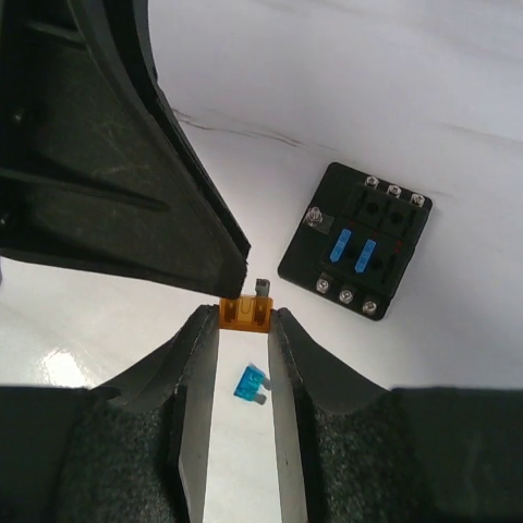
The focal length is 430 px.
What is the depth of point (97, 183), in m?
0.12
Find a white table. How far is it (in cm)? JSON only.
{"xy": [488, 294], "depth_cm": 24.7}
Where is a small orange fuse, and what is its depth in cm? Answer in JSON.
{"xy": [251, 317], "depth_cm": 14.5}
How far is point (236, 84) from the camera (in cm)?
30.3
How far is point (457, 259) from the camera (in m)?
0.25
